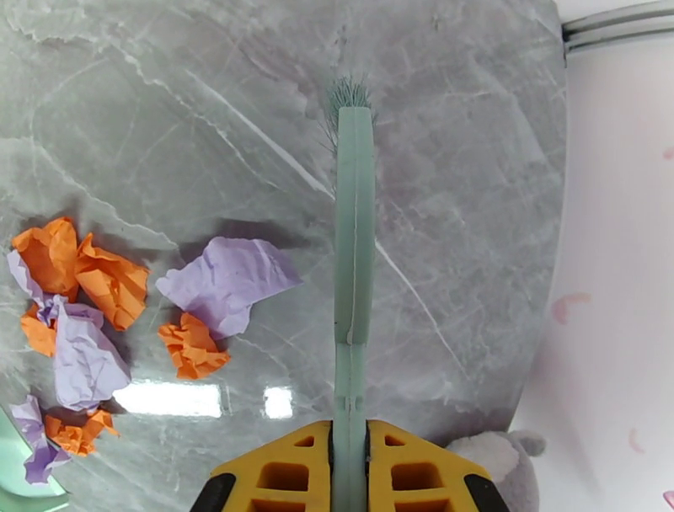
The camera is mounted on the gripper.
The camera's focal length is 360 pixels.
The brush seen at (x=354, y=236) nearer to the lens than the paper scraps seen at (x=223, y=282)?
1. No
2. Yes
2
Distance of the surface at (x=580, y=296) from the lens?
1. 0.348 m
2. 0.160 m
1
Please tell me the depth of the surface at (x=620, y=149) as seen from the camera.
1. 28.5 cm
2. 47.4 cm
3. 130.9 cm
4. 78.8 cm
1
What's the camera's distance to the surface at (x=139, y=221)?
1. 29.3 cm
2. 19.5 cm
2
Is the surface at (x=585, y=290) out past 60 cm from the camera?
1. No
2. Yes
1
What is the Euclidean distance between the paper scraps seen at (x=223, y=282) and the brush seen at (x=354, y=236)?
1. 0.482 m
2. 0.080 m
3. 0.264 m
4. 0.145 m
4
